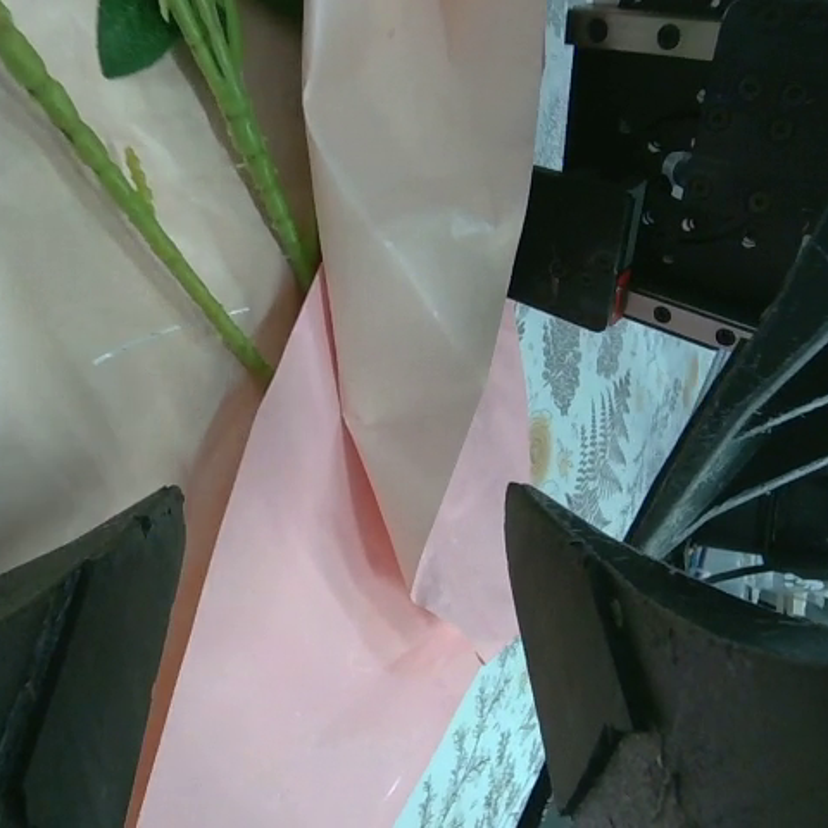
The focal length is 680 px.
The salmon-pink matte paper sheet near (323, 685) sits 10 cm from the gripper's fingertips.
